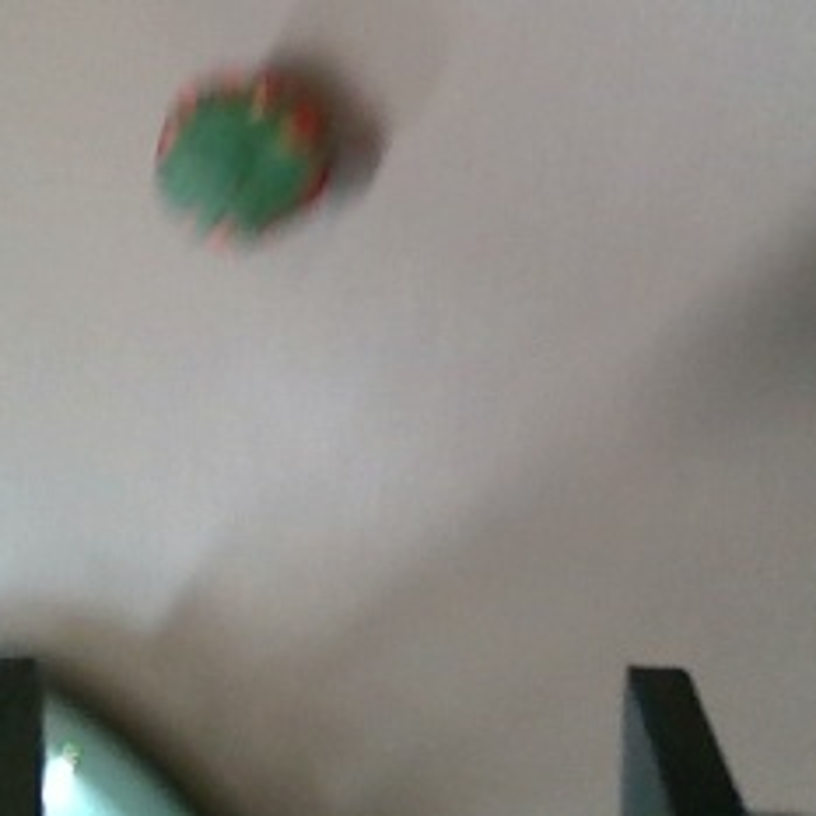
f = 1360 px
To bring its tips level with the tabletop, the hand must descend 9.2 cm.
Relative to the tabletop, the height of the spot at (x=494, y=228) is 0.0 cm.
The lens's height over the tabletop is 18.4 cm.
